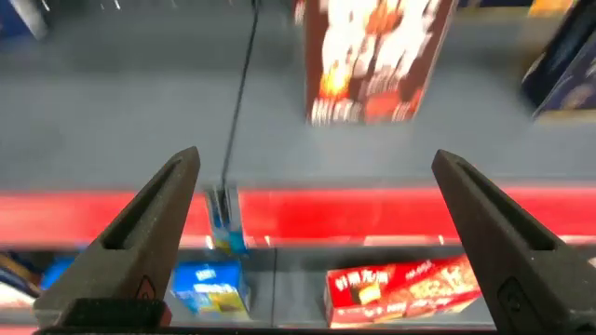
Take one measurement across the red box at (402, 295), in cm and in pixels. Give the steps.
Actual size: about 8.1 cm
Edges: (398, 263), (405, 317)
Size in the image = sqrt((405 - 398)^2 + (317 - 263)^2) = 54 px
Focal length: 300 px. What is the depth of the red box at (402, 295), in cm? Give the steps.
Distance from the camera = focal length * actual size / size in the image = 300 * 8.1 / 54 = 45.0 cm
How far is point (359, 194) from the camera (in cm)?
21.0
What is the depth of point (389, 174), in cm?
21.4
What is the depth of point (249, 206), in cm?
21.9
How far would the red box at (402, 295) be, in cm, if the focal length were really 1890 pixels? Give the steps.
Distance from the camera = focal length * actual size / size in the image = 1890 * 8.1 / 54 = 283.5 cm
